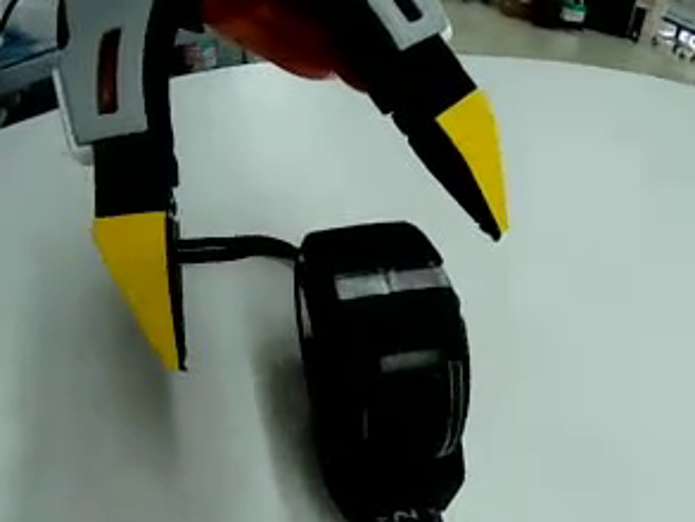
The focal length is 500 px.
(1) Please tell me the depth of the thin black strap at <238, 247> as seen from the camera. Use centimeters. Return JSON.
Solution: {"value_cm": 27.5}
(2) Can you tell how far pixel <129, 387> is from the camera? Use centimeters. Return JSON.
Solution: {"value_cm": 20.8}
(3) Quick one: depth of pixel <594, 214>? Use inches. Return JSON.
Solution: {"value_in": 12.7}
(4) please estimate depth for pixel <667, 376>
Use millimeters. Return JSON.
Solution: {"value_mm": 216}
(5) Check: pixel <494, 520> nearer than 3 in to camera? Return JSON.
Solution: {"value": false}
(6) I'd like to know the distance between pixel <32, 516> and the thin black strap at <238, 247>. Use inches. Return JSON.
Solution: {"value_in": 6.8}
